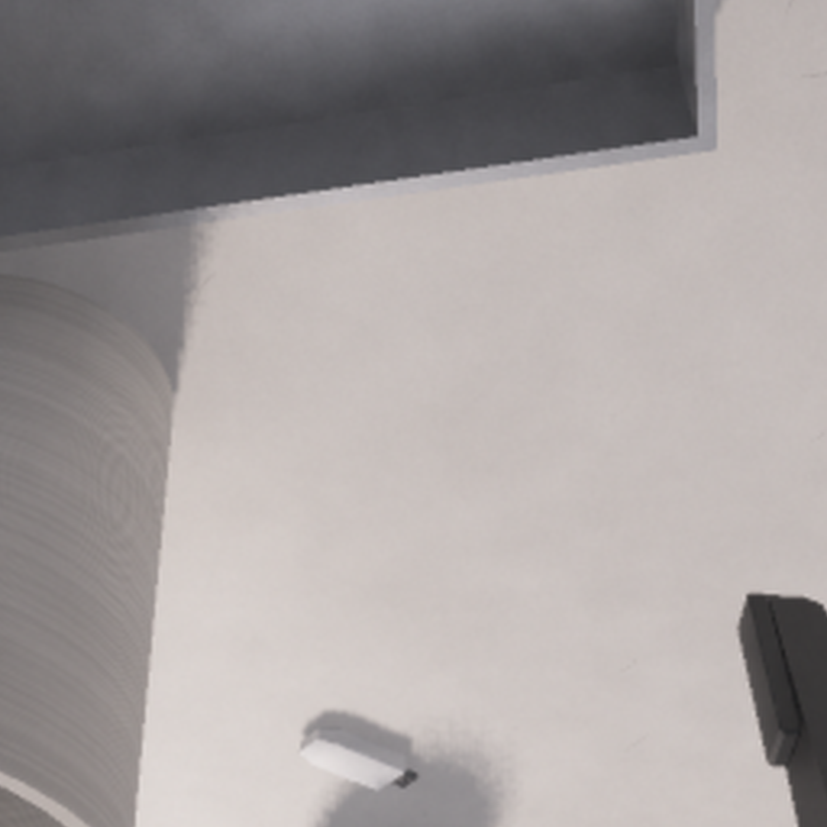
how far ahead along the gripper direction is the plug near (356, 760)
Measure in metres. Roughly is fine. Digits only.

0.10

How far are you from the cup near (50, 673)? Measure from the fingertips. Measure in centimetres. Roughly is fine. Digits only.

5

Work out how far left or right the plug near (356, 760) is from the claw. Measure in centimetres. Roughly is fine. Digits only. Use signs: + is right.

-2

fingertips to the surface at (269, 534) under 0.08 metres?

No

